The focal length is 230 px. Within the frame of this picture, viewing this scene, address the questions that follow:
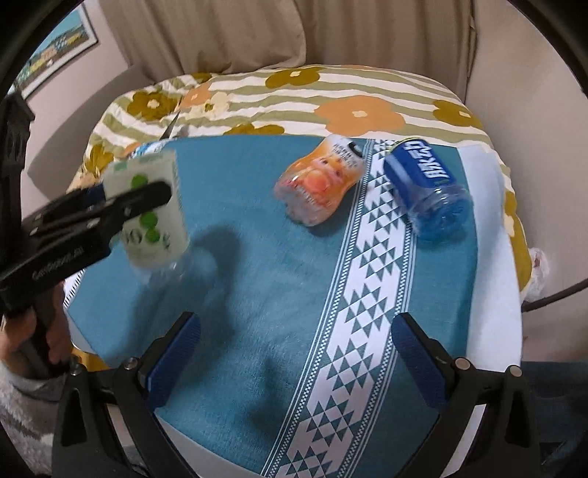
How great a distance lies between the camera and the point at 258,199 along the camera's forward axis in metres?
0.26

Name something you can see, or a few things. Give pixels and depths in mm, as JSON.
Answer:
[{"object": "blue cup", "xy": [426, 188], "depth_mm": 159}, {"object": "orange cup", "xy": [320, 188], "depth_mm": 181}]

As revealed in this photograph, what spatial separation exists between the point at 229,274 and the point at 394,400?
19.0 cm

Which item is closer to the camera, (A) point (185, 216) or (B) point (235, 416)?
(B) point (235, 416)

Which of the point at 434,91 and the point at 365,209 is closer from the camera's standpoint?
the point at 365,209

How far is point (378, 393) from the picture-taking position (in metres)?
0.14

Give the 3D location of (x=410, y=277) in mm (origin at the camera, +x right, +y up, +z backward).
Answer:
(104, -24, -184)

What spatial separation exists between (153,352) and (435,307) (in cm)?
20.4

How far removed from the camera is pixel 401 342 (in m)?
0.10

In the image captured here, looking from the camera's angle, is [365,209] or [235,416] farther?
[365,209]

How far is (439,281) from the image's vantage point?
6.90 inches

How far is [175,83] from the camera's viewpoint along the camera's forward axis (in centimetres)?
102.4

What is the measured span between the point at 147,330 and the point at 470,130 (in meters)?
0.92

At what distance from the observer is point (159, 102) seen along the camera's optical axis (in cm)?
93.0

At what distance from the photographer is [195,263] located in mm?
230

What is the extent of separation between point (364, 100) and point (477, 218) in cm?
67.9

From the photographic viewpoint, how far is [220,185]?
0.923 ft

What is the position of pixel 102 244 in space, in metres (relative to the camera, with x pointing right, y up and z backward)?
(-0.097, 0.003, -0.083)
